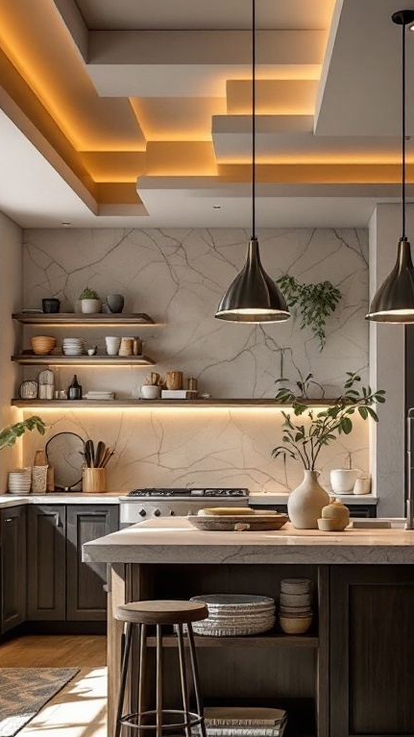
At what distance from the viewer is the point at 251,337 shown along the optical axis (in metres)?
7.45

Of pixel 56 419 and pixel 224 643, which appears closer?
pixel 224 643

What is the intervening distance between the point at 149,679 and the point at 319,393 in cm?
372

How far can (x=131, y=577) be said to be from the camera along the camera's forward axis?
12.7 feet

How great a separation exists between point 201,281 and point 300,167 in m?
1.23

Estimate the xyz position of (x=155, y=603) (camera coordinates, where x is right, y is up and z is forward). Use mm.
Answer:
(-183, -831, 3591)

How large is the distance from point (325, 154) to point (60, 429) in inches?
111

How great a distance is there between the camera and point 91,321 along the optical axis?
7268 millimetres

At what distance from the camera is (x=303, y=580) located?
12.8 feet

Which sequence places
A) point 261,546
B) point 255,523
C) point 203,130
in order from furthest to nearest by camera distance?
point 203,130 → point 255,523 → point 261,546

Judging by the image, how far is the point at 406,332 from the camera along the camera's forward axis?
6.86 meters

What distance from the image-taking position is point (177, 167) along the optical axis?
6877 millimetres

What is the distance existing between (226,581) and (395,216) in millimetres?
3413

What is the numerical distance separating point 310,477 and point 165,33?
2.21 m

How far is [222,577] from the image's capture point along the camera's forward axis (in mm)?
4089

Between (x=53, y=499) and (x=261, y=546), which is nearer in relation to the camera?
(x=261, y=546)

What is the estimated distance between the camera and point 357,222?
7.24 m

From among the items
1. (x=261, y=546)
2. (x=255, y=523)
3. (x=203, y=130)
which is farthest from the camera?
(x=203, y=130)

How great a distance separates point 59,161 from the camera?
5.91 metres

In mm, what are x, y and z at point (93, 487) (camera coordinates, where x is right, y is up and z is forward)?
(-807, -849, 7259)

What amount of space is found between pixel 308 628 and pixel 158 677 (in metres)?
0.69

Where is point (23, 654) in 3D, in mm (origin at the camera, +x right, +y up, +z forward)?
(-1118, -1744, 6173)

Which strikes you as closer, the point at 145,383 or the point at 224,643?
the point at 224,643
